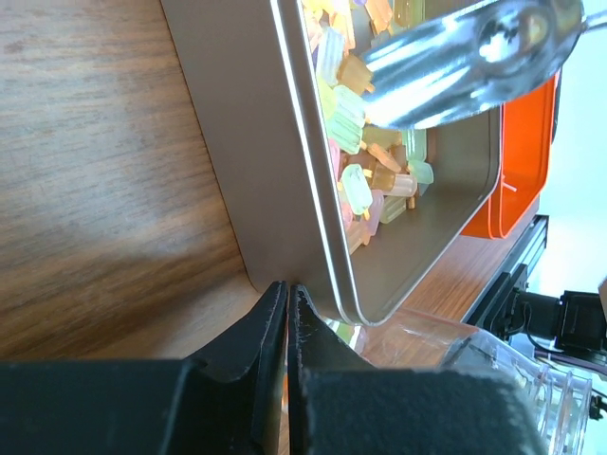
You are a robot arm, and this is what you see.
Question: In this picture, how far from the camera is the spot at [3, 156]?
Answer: Around 10.2cm.

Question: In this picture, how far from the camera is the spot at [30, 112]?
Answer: Around 10.5cm.

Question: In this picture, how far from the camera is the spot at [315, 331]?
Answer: Around 9.4cm.

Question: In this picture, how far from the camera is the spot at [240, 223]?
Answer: Around 15.3cm.

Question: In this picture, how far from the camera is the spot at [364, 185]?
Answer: Around 20.9cm.

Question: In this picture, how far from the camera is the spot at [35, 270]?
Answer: Around 11.1cm.

